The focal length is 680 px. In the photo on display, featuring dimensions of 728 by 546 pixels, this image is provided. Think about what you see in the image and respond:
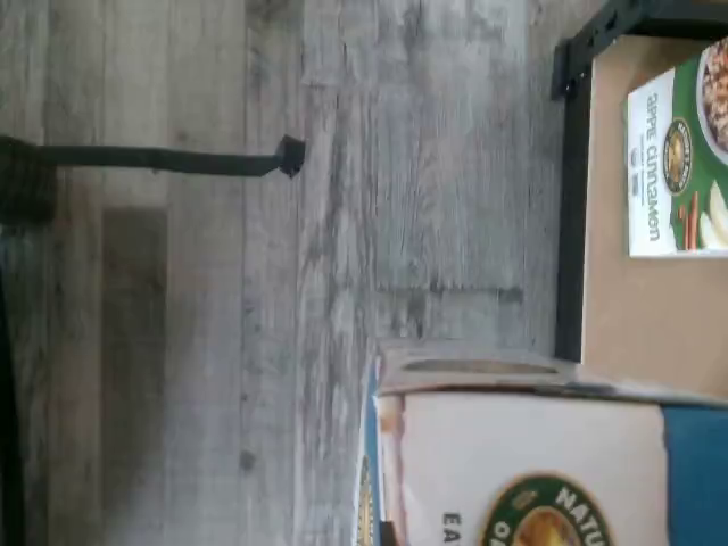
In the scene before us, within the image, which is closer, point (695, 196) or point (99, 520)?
point (695, 196)

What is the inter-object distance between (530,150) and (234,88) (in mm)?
267

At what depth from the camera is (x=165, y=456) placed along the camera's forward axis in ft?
1.962

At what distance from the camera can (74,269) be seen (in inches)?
23.55

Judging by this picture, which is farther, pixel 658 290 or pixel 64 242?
pixel 64 242

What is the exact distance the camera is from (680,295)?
0.533 metres

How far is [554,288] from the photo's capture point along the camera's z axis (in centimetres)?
61.0

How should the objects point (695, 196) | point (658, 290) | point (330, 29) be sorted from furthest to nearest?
point (330, 29) > point (658, 290) > point (695, 196)

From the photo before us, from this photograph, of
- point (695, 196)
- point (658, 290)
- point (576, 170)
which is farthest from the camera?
point (576, 170)

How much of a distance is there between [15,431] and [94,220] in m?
0.194

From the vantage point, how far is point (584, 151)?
546mm

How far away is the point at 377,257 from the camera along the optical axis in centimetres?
60.4

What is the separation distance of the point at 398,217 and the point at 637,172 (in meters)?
0.200

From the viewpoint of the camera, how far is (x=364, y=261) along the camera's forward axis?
60.4cm

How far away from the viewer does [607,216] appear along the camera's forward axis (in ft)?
1.748

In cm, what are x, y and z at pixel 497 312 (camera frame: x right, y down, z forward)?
(11.0, 2.4, 60.8)

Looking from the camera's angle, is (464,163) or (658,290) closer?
(658,290)

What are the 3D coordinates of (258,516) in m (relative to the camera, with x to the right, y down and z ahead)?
(-0.100, 0.201, 0.599)

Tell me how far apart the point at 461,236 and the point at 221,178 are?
0.714ft

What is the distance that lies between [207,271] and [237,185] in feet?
0.260

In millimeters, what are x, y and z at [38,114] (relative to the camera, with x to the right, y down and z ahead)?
(-291, -148, 599)

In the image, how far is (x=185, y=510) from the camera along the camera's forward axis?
59.8 cm

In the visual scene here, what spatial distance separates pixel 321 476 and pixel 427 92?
350 millimetres
